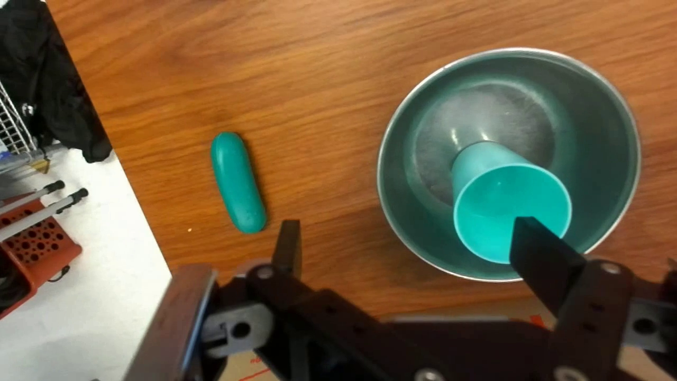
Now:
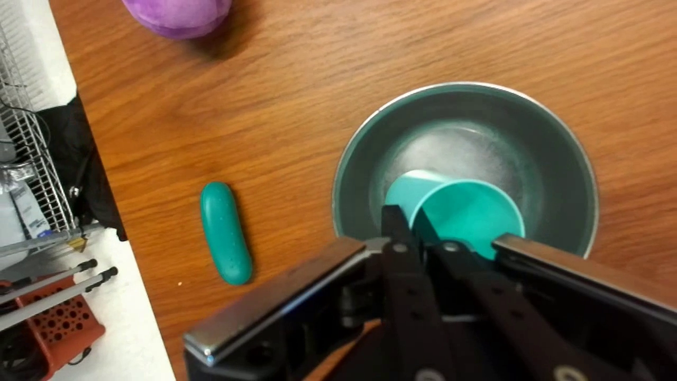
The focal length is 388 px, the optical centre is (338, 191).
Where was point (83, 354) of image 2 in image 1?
[63, 272]
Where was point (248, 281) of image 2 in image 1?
[262, 229]
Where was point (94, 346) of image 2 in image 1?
[72, 264]
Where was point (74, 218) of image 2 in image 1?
[32, 138]
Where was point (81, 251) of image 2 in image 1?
[45, 172]
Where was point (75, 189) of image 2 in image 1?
[28, 107]
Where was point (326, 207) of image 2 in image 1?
[342, 159]
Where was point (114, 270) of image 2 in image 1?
[84, 191]
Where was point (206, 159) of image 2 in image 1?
[213, 106]
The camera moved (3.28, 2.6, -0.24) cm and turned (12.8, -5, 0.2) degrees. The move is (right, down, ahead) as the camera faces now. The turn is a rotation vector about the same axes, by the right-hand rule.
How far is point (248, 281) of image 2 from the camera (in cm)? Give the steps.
Same point in image 1: (262, 229)
Lens distortion: small
Without the rotation = (262, 229) rotated by (-12.8, 5, -0.2) degrees = (294, 319)
Disparity in x = 294 - 248 = 46 px
Pixels from centre = 294 - 338 = -44 px
Depth = (focal length × move right - pixels from centre × move ahead) / disparity = (388 × 3.28 - (-44) × (-0.24)) / 46 = (1272.64 - 10.56) / 46 = 1262.08 / 46 = 27.4 cm
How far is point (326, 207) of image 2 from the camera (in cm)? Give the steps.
Same point in image 1: (342, 159)
Lens distortion: small
Without the rotation = (342, 159) rotated by (-12.8, 5, -0.2) degrees = (376, 246)
Disparity in x = 376 - 326 = 50 px
Pixels from centre = 376 - 338 = 38 px
Depth = (focal length × move right - pixels from centre × move ahead) / disparity = (388 × 3.28 - 38 × (-0.24)) / 50 = (1272.64 - (-9.12)) / 50 = 1281.76 / 50 = 25.6 cm
